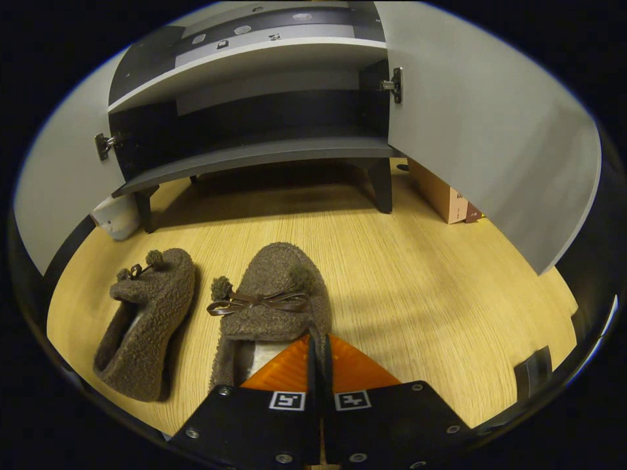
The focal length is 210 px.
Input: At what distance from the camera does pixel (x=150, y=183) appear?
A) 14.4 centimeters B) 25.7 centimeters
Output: B
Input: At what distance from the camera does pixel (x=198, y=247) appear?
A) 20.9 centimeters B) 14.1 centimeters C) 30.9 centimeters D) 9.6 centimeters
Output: C
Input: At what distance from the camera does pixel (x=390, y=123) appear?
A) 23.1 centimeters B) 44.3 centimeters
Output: A
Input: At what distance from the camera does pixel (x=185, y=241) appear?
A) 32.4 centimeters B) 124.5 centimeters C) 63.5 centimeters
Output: A
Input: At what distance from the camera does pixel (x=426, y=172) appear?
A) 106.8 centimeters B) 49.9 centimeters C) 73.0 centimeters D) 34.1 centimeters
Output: D
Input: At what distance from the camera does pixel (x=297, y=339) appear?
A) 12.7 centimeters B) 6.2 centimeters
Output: A
